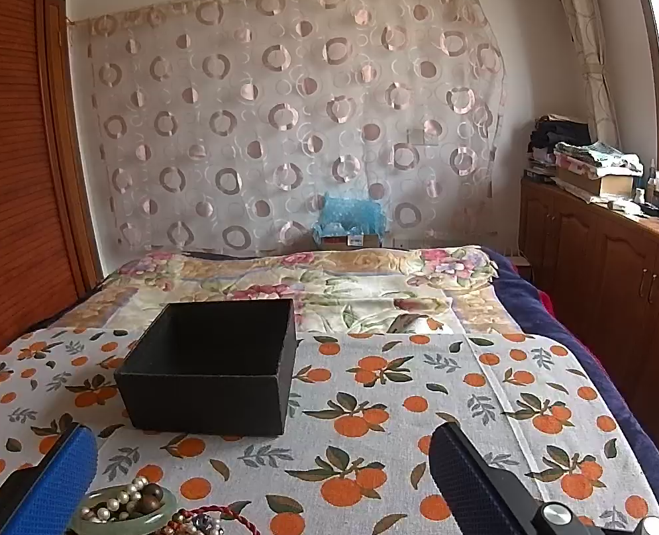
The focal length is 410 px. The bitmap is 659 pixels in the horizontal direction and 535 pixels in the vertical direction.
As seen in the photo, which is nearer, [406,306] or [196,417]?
[196,417]

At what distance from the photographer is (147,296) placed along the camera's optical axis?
1238mm

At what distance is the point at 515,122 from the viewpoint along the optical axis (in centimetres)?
198.9

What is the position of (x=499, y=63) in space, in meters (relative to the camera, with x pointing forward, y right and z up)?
(1.886, 0.952, 1.116)

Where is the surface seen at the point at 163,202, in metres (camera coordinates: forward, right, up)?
(2.154, -0.919, 0.382)

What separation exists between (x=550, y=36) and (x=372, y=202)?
1.502 meters

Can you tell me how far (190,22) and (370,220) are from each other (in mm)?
1452

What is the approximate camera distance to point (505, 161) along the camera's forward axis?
2061 mm

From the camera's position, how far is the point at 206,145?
6.759 ft

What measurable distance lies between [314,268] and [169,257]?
0.571 metres

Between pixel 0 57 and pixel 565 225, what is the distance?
7.479ft

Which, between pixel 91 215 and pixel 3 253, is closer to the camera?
pixel 3 253

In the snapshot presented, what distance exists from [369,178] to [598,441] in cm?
199.4

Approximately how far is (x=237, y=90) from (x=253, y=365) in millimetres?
1932

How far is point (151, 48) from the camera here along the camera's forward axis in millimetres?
1864

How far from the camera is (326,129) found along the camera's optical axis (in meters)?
2.060

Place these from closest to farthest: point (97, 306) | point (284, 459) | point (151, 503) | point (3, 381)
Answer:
point (151, 503), point (284, 459), point (3, 381), point (97, 306)

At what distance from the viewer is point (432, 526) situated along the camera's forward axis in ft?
0.672

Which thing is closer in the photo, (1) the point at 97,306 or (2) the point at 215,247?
(1) the point at 97,306

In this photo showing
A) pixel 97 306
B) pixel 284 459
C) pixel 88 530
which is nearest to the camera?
pixel 88 530

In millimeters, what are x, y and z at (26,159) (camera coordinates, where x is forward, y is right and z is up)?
(995, -929, 376)

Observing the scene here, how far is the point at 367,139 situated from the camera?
2078mm

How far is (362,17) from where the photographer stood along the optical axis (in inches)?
72.49
